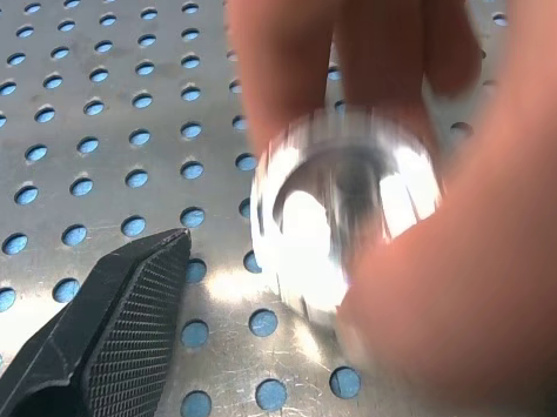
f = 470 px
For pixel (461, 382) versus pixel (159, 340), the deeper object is pixel (159, 340).
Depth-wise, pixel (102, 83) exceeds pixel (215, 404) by 7 cm.
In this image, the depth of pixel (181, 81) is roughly 18 cm.
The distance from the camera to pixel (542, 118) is 4 cm.
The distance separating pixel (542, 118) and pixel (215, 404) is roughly 9 cm.
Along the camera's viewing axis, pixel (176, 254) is 9 cm out.
